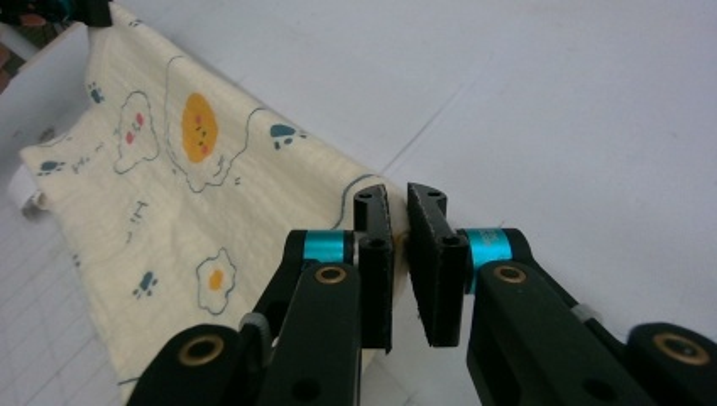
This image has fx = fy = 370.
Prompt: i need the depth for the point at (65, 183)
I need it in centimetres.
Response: 26.1cm.

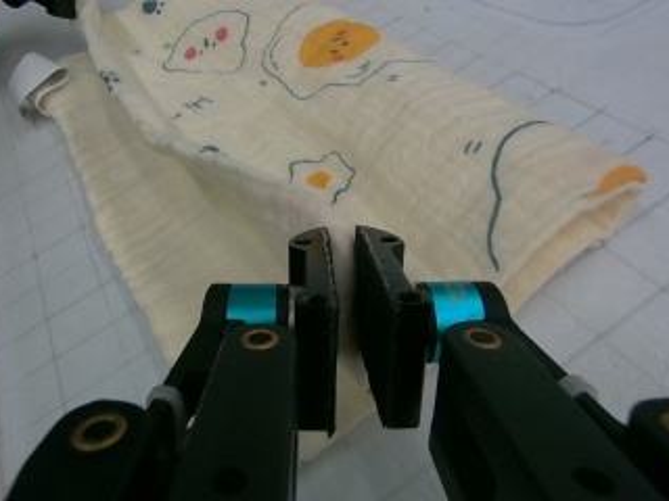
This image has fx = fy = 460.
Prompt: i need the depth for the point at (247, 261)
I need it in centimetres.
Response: 16.3cm.

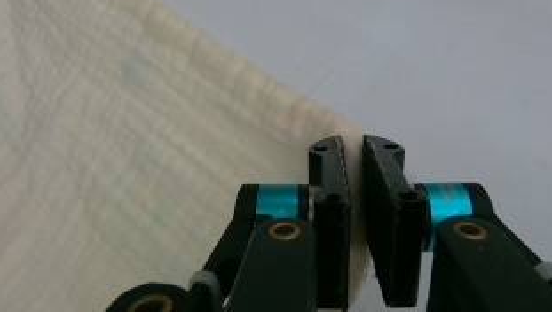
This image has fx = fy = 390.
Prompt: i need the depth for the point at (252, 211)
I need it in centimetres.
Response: 8.3cm.

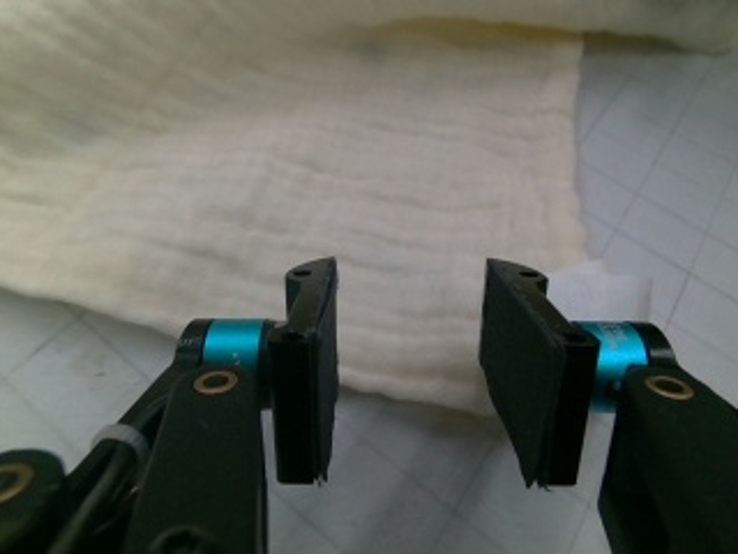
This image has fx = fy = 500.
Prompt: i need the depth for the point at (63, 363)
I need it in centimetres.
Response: 11.4cm.

